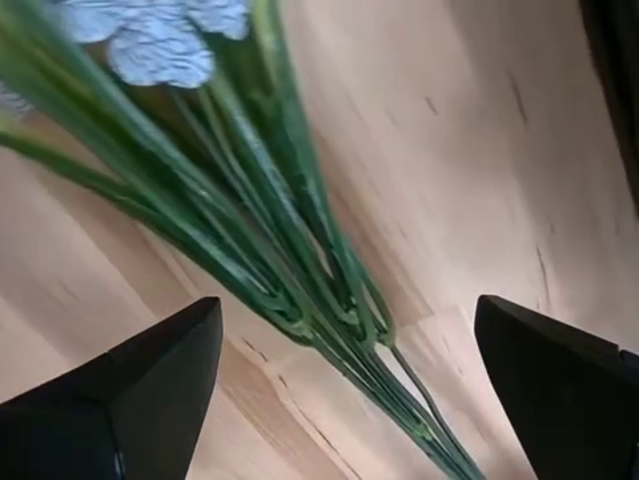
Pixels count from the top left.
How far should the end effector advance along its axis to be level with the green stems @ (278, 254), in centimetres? ~2.1 centimetres
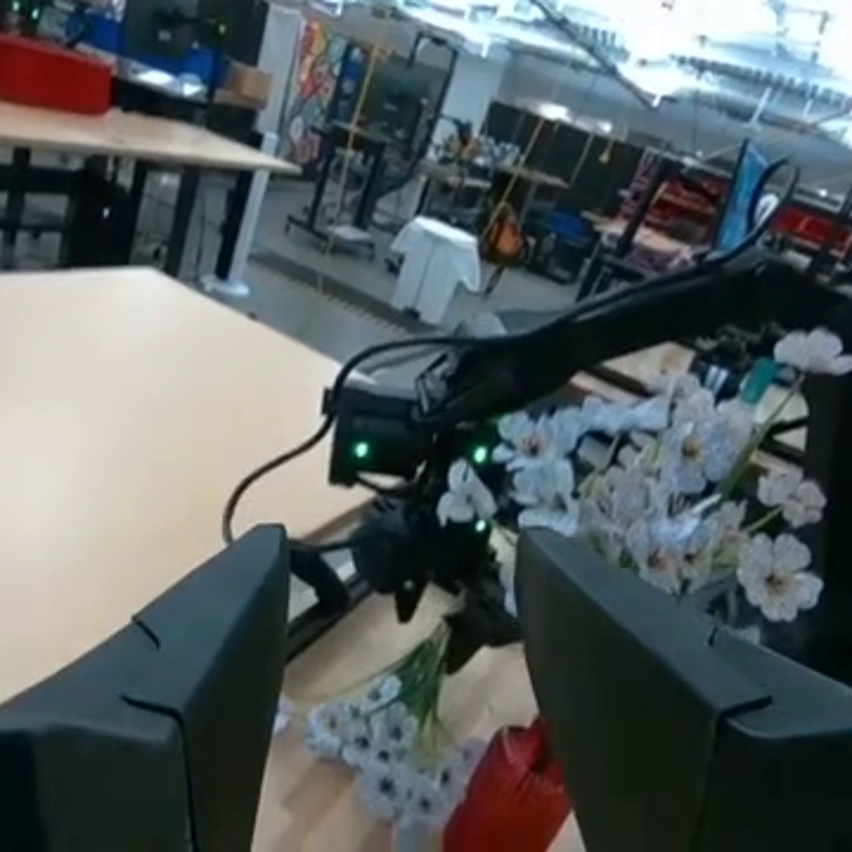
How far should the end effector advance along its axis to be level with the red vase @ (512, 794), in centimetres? ~25.2 centimetres
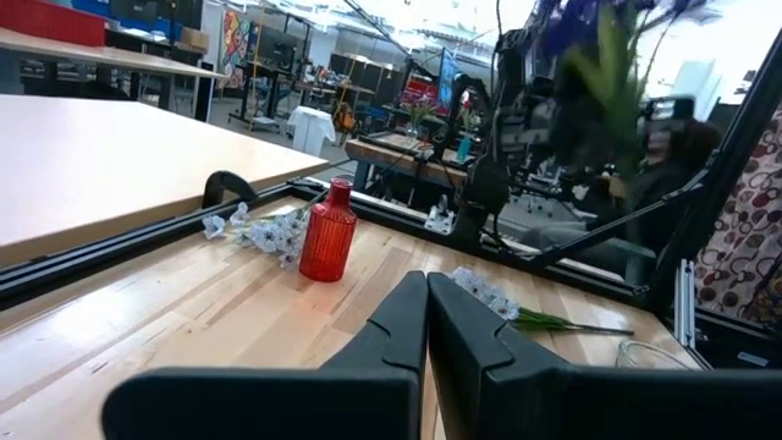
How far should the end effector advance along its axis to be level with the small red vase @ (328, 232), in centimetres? ~36.0 centimetres
